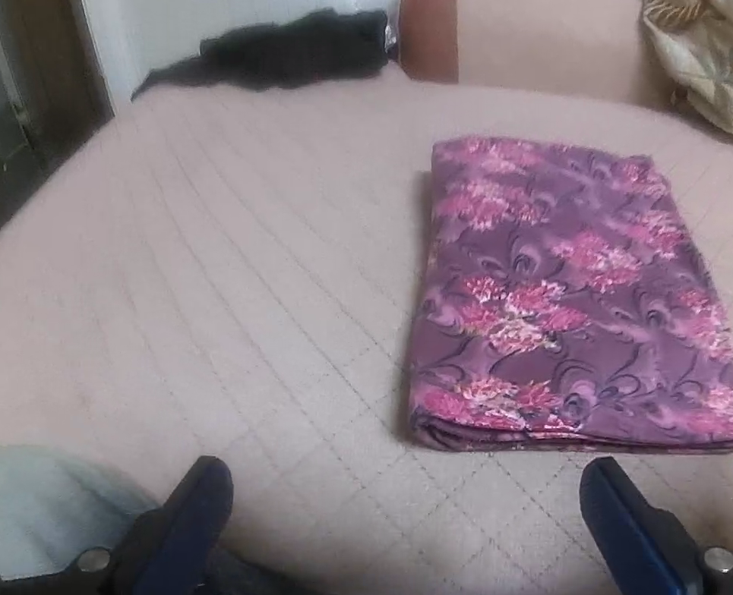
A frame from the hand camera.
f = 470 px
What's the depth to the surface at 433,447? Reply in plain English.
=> 0.263 m or so.
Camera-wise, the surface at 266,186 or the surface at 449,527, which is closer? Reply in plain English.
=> That would be the surface at 449,527.
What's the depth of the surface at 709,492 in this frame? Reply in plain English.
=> It's 0.214 m away.
